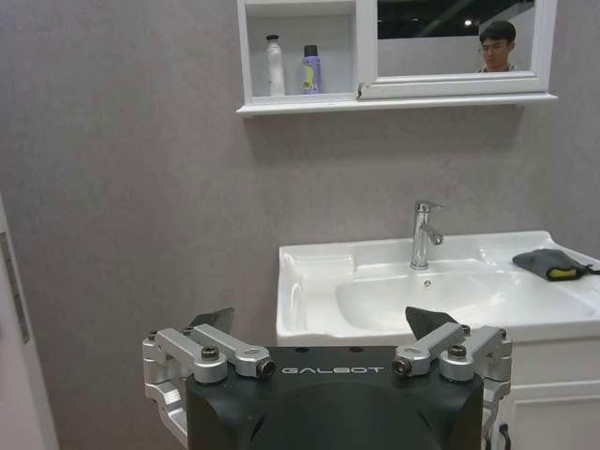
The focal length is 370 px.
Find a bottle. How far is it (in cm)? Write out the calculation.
Position in the image: (274, 51)
Endpoints: (273, 34), (277, 94)
Size in the image = sqrt((277 - 273)**2 + (94 - 34)**2) = 60 px
True size ~ 14.7 cm
Distance = focal length * true size / size in the image = 370 * 14.7 / 60 = 90.7 cm
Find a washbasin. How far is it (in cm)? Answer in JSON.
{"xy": [347, 292], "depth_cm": 94.3}
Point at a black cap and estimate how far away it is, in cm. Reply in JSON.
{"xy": [311, 51], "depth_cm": 90.3}
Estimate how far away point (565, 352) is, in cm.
66.0
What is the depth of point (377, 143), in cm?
101.3
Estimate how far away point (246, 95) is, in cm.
87.9
